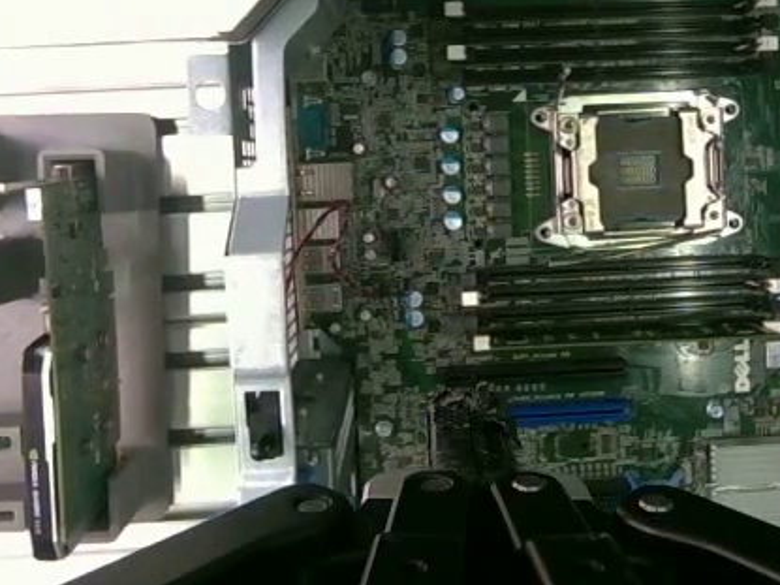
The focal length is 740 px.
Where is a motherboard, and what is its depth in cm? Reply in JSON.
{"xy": [621, 205], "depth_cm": 35.9}
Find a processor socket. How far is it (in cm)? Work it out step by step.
Position in the image: (638, 158)
Edge pixels: (553, 173), (722, 167)
Apparent size = √((722 - 553)² + (173 - 167)²) = 169 px
Actual size ≈ 8.3 cm
Depth = focal length · actual size / apparent size = 740 · 8.3 / 169 = 36.3 cm
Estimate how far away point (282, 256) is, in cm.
20.9
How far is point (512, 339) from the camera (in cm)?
35.8
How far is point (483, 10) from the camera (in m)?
0.35
